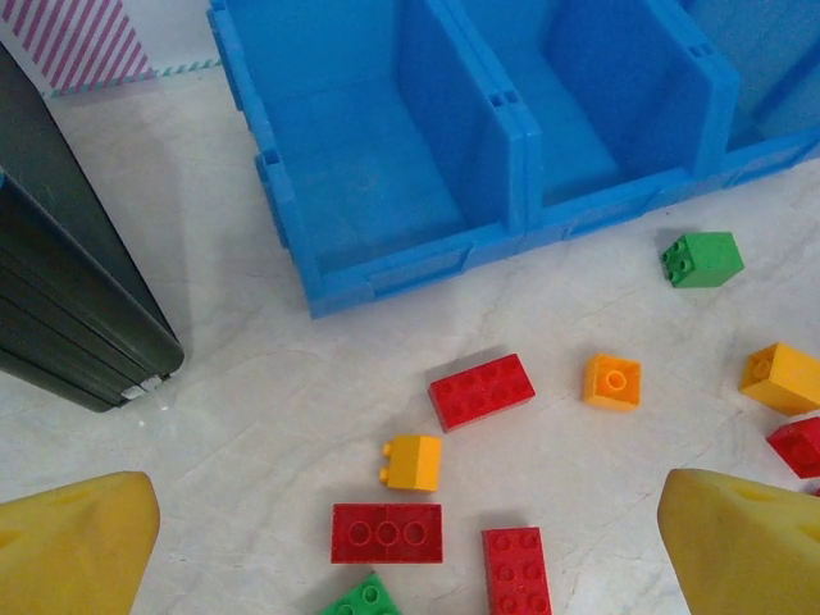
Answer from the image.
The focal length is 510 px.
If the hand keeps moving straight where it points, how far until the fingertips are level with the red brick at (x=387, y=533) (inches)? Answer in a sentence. Measured along the approach axis, the fingertips are short of the red brick at (x=387, y=533) by 5.4 in.
